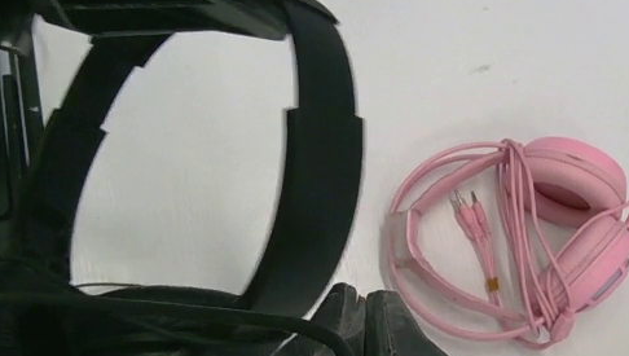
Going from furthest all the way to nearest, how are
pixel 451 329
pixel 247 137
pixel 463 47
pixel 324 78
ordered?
pixel 463 47, pixel 247 137, pixel 451 329, pixel 324 78

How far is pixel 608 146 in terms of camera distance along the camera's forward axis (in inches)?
22.03

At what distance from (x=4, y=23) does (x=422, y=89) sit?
427 millimetres

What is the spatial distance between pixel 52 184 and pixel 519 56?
1.606 ft

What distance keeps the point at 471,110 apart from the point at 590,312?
231 mm

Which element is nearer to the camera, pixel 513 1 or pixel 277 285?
pixel 277 285

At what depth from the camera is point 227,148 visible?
536 mm

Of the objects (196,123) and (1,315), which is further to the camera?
(196,123)

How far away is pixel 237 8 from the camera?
0.664 ft

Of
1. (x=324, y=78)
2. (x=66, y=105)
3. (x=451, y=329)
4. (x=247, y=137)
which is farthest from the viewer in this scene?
(x=247, y=137)

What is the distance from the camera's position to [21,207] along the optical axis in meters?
0.25

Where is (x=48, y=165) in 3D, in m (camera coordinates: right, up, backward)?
(-0.116, 0.005, -0.261)

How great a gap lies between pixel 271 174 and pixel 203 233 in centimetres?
8.2

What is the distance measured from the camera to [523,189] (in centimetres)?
46.7

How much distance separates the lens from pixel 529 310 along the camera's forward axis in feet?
1.41

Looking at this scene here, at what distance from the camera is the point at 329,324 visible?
0.11m

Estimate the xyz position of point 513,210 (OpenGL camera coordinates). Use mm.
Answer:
(171, -28, -463)

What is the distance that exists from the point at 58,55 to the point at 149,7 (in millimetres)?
402

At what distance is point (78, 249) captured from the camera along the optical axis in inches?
19.61

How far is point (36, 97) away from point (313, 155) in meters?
0.47

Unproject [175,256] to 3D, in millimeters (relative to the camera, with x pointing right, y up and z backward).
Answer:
(-120, -70, -499)

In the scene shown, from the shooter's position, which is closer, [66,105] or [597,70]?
[66,105]

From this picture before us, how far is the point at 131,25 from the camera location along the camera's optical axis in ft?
0.71
